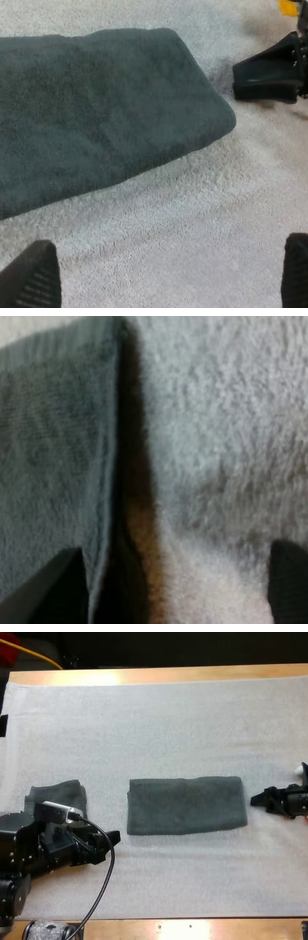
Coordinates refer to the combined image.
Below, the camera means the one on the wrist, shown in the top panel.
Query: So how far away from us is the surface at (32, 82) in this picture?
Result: Estimated at 38.1 cm.
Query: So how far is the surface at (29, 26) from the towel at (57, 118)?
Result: I get 9.0 cm.
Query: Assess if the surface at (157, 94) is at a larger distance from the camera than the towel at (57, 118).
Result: Yes
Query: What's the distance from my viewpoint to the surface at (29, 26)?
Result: It's about 40.2 cm away.
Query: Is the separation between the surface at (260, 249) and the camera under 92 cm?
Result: Yes
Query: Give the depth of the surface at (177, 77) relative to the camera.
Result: Somewhere near 47.5 cm.
